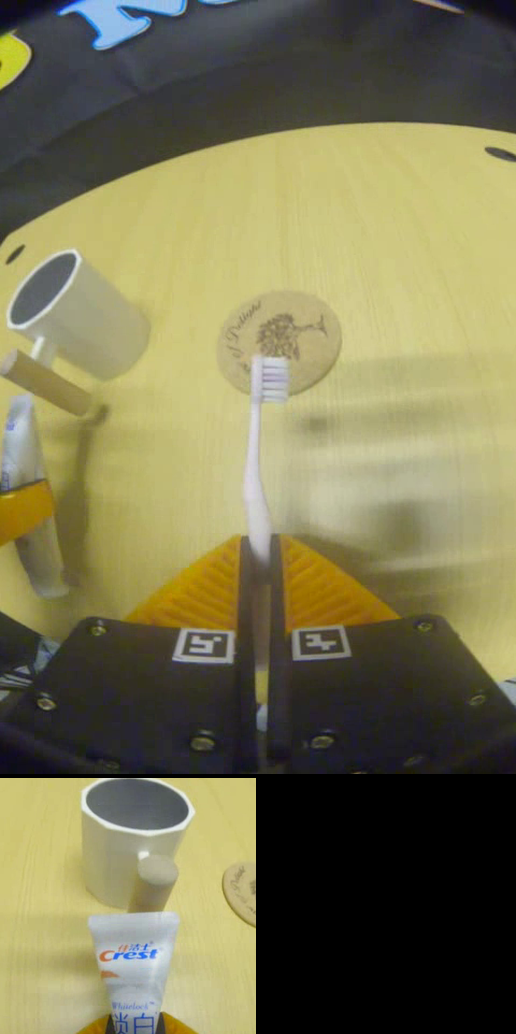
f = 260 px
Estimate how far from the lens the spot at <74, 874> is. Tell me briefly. About 220 mm from the camera.
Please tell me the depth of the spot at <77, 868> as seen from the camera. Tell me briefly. Depth: 223 mm.
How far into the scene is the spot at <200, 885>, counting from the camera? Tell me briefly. About 231 mm.
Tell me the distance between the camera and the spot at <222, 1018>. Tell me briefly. The spot at <222, 1018> sits about 164 mm away.
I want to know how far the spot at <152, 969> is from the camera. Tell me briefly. Roughly 94 mm from the viewpoint.
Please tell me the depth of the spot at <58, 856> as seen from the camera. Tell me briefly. Estimated at 229 mm.
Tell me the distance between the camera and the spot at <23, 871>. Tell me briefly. Close to 220 mm.
